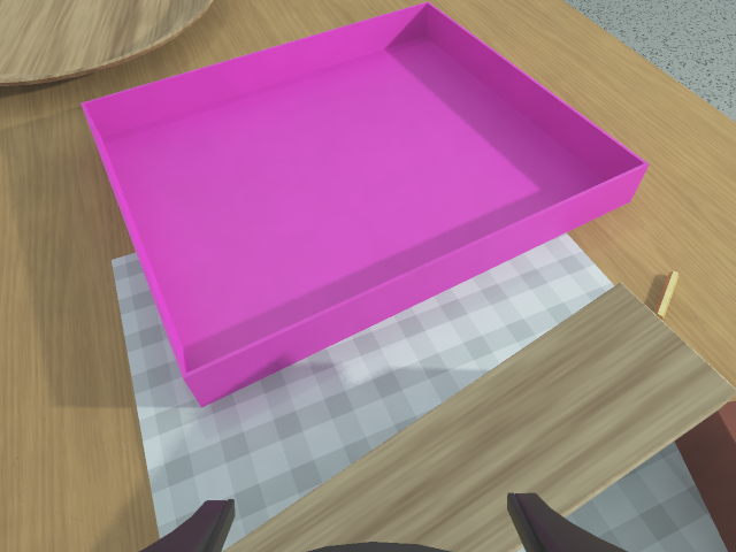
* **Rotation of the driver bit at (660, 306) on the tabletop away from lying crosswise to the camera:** 57°
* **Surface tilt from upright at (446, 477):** 74°
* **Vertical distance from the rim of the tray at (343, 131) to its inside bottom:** 26 mm
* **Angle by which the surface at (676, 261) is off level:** 0°
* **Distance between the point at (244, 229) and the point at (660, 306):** 217 mm
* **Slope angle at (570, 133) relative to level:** 90°
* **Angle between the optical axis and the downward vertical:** 38°
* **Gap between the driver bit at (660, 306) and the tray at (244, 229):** 47 mm
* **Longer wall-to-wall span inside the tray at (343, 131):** 251 mm
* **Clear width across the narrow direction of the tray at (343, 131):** 212 mm
